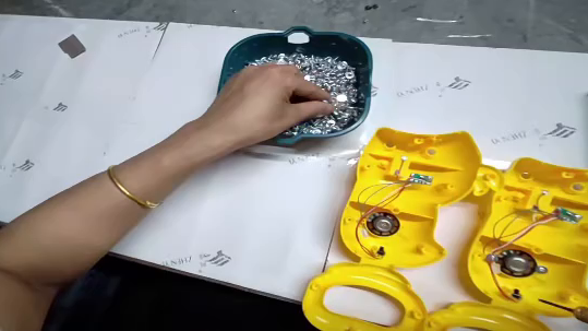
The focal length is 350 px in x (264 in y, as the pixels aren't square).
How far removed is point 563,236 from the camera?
295mm

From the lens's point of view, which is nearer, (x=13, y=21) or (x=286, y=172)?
(x=286, y=172)

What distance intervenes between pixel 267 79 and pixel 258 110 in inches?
1.30

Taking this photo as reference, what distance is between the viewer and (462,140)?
29.2cm

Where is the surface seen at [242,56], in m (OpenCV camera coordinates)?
(-0.050, -0.137, 0.323)

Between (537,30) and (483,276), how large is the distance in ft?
0.968

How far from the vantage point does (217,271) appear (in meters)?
0.322

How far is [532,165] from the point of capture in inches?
11.27

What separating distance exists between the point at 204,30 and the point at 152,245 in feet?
1.015

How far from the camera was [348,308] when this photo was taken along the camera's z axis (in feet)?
0.980

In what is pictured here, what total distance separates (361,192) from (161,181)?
6.17 inches

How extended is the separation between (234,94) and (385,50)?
0.608ft

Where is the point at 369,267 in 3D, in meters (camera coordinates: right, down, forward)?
(0.057, 0.105, 0.294)

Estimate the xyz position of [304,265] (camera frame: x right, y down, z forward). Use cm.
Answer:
(0.7, 11.3, 31.7)

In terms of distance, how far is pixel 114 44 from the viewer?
0.386 metres

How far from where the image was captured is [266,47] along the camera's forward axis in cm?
33.9

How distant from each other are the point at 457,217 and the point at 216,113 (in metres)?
0.230

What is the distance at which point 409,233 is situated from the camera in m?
0.308

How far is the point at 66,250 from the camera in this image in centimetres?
23.3
